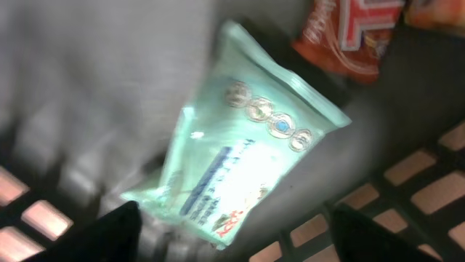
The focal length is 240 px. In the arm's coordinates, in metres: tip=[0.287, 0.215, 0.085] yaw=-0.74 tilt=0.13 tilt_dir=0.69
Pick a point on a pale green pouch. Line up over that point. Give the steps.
Pale green pouch: at (240, 146)
Going straight down, the gripper lands at: (231, 166)
Error right in the image ≈ 0.005 m
Error up in the image ≈ 0.013 m
Image right, in the arm's axes = (cos(yaw), sin(yaw)) = (cos(-0.74), sin(-0.74)) = (0.738, -0.674)
Image up, in the arm's axes = (-sin(yaw), cos(yaw)) = (0.674, 0.738)
Move = error right * image right + error up * image up = 0.005 * (0.738, -0.674) + 0.013 * (0.674, 0.738) = (0.012, 0.006) m
Target = tip + move = (0.287, 0.215) + (0.012, 0.006) = (0.299, 0.221) m
Length of the move = sqrt(0.012^2 + 0.006^2) = 0.013 m
Lined up already (within 0.02 m)? 0.013 < 0.02, so yes
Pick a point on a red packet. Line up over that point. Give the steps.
Red packet: at (349, 30)
Going straight down, the gripper lands at: (231, 166)
Error right in the image ≈ 0.060 m
Error up in the image ≈ 0.074 m
Image right, in the arm's axes = (cos(yaw), sin(yaw)) = (cos(-0.74), sin(-0.74)) = (0.738, -0.674)
Image up, in the arm's axes = (-sin(yaw), cos(yaw)) = (0.674, 0.738)
Move = error right * image right + error up * image up = 0.060 * (0.738, -0.674) + 0.074 * (0.674, 0.738) = (0.094, 0.014) m
Target = tip + move = (0.287, 0.215) + (0.094, 0.014) = (0.381, 0.229) m
Length of the move = sqrt(0.094^2 + 0.014^2) = 0.095 m
Lined up already (within 0.02 m)? 0.095 >= 0.02, so no
